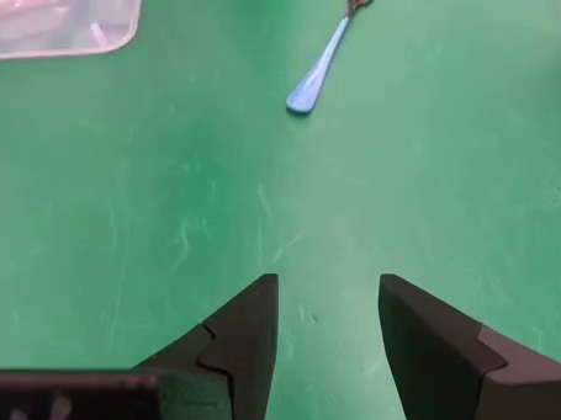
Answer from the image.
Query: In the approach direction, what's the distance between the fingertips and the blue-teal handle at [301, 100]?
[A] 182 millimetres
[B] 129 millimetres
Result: A
